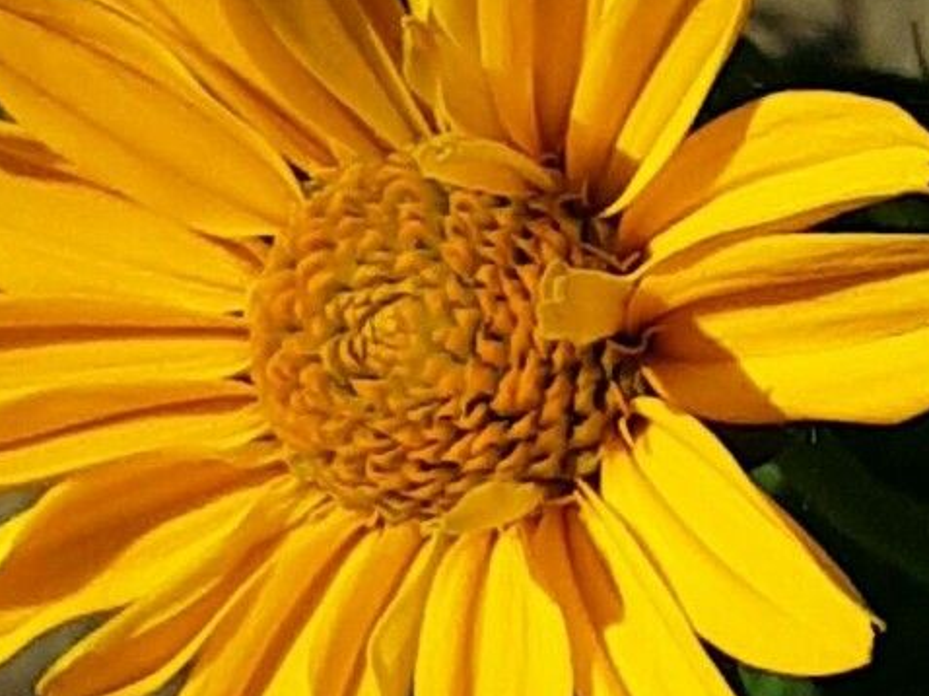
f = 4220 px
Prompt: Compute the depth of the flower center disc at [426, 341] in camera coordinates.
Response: 211 mm.

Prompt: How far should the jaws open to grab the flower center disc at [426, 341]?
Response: 19 mm.

